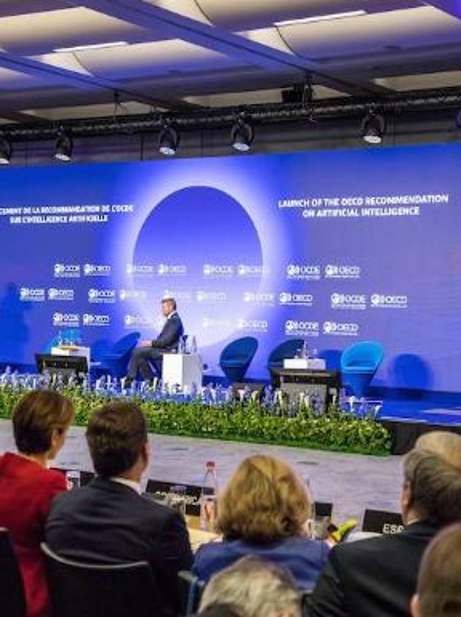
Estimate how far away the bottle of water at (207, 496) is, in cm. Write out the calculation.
Edges: (211, 460), (205, 531)
Physical span: about 22.9 cm
Span in pixels = sqrt((211 - 205)^2 + (531 - 460)^2) = 71 px
Focal length: about 1100 px
Depth = focal length * physical span / span in pixels = 1100 * 22.9 / 71 = 354.8 cm
